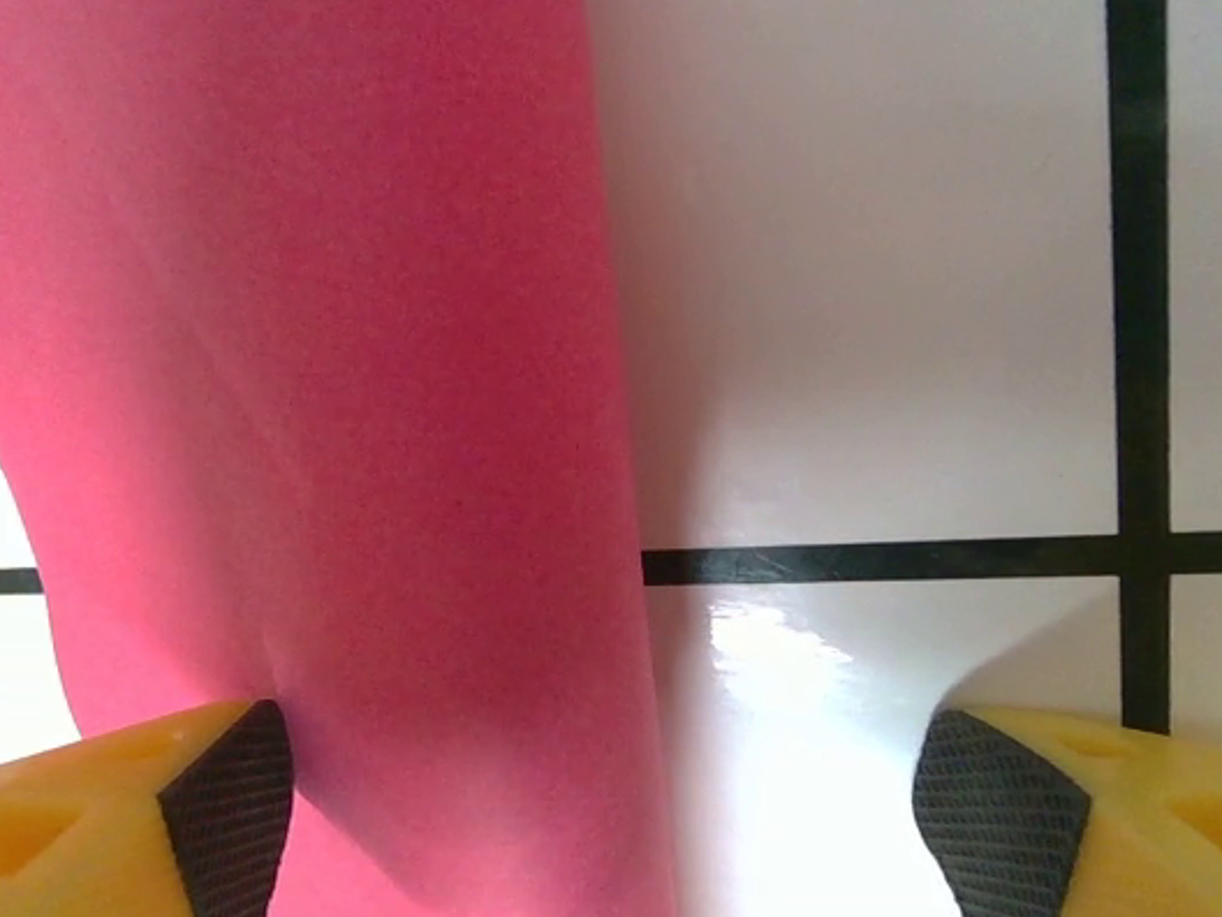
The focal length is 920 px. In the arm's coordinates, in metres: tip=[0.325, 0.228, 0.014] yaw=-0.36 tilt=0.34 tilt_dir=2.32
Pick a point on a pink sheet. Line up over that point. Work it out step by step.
Pink sheet: at (237, 107)
Spot straight below the gripper: (618, 743)
Gap right in the image ~ -0.030 m
Gap up in the image ~ 0.062 m
Image right, in the arm's axes = (cos(yaw), sin(yaw)) = (cos(-0.36), sin(-0.36)) = (0.936, -0.352)
Image up, in the arm's axes = (-sin(yaw), cos(yaw)) = (0.352, 0.936)
Move = gap right * image right + gap up * image up = -0.030 * (0.936, -0.352) + 0.062 * (0.352, 0.936) = (-0.006, 0.069) m
Target = tip + move = (0.325, 0.228) + (-0.006, 0.069) = (0.319, 0.297) m
Length of the move = sqrt((-0.006)**2 + 0.069**2) = 0.069 m
Already lined up (within 0.02 m)? 0.069 >= 0.02, so no
